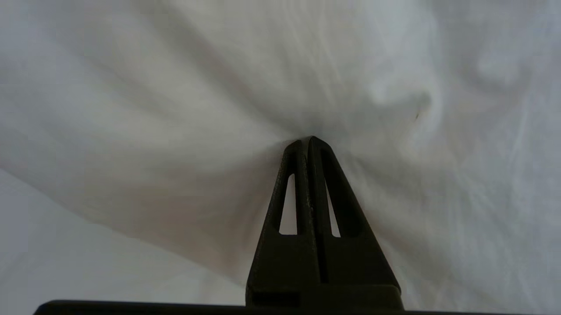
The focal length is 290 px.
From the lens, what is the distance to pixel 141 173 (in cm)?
15.6

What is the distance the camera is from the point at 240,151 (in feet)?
0.488

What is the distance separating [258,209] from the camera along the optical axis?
6.38 inches

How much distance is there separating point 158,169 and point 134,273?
6.7cm

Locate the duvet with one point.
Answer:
(184,131)

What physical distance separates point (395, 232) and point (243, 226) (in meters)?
0.087

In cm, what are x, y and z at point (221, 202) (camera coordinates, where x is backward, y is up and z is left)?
(-16.4, -2.4, 3.4)

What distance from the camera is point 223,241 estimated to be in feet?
0.571

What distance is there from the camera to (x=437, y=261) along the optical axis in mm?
167

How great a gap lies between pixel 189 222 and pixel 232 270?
4.1 cm

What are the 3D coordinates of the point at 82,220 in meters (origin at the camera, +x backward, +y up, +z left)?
(-0.169, -0.036, 0.119)

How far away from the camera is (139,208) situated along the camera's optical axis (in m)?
0.166

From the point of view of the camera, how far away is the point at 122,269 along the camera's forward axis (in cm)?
16.8

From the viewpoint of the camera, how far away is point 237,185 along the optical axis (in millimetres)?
158

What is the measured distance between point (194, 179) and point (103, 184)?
0.052 meters
